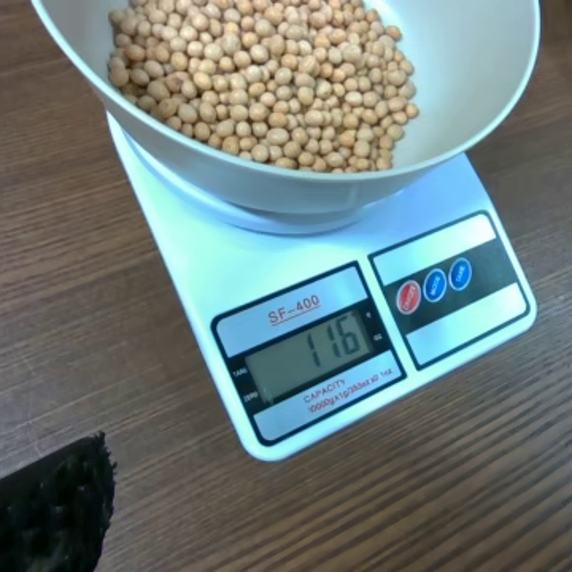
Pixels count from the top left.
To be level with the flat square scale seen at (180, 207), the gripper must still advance 13.5 centimetres.
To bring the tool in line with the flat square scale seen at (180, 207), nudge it left.
